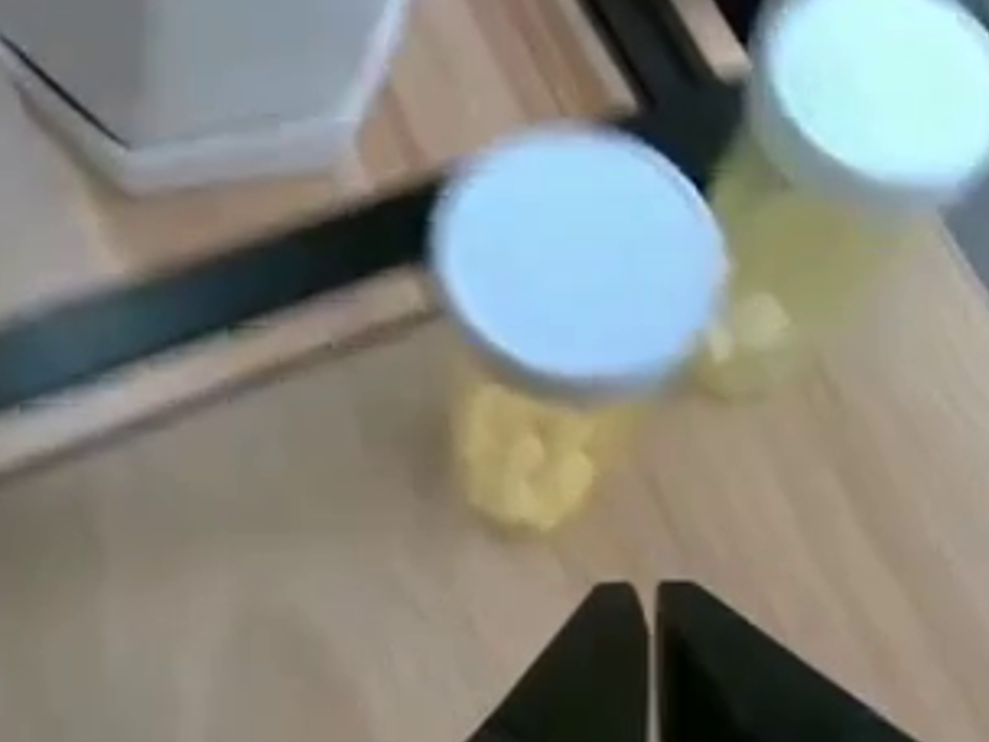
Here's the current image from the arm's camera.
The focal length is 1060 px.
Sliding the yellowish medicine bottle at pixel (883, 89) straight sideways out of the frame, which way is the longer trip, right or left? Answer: left
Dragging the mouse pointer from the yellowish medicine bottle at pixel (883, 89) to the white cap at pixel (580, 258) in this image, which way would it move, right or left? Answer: left
